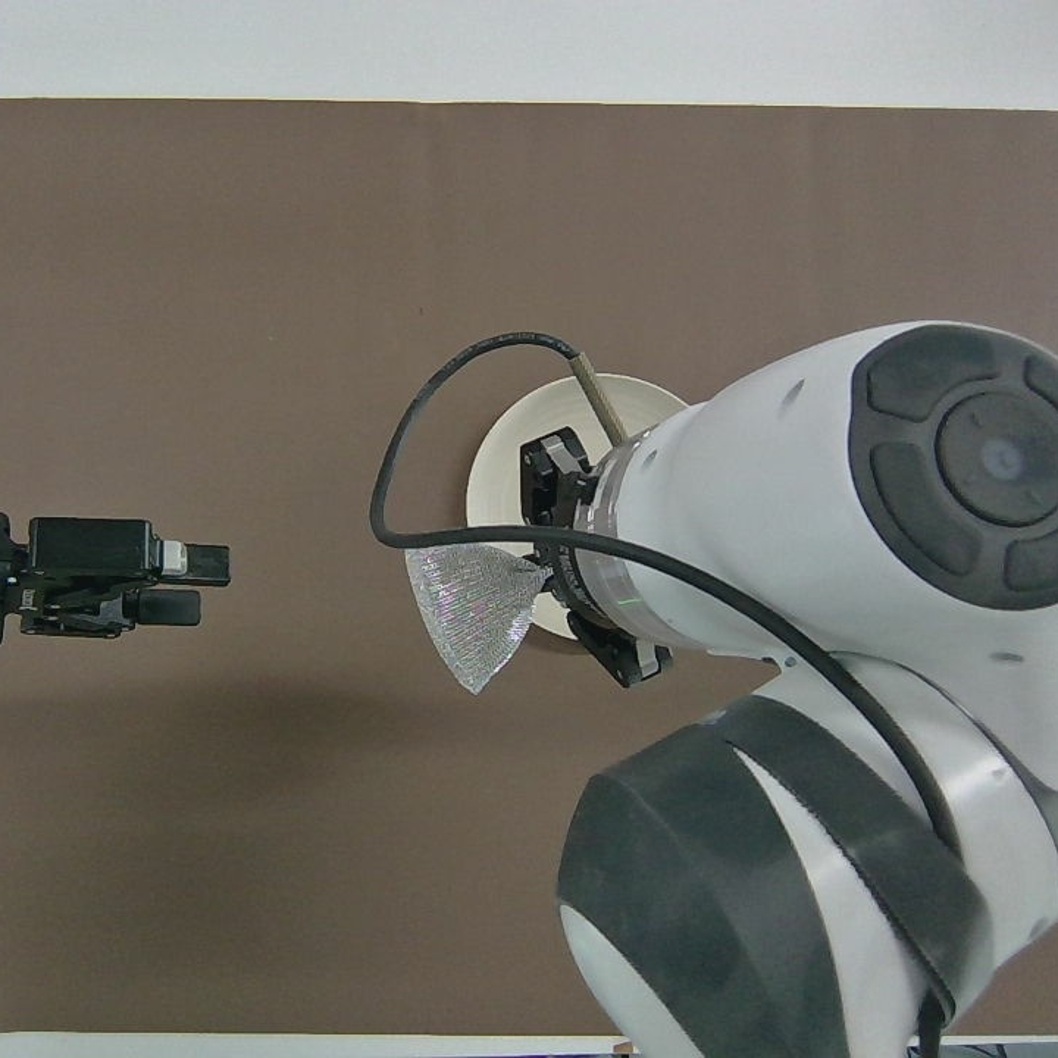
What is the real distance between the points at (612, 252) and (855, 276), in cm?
21.5
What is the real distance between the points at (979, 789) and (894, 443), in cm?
9.5
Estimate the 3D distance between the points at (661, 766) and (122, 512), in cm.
66.8
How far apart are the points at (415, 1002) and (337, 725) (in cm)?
23.0
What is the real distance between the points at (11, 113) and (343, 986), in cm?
79.9
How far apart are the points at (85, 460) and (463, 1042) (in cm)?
57.6
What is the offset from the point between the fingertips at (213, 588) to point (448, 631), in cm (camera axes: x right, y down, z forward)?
13.5, 2.1, -4.1
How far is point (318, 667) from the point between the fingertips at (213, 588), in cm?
27.2
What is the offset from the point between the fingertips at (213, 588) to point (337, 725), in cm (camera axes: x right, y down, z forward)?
5.4, 12.9, 25.5
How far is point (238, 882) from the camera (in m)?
0.82
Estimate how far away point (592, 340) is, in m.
0.88
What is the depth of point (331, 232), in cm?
88.8
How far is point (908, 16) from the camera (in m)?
0.91
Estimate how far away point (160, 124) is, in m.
0.89
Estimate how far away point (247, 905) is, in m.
0.82
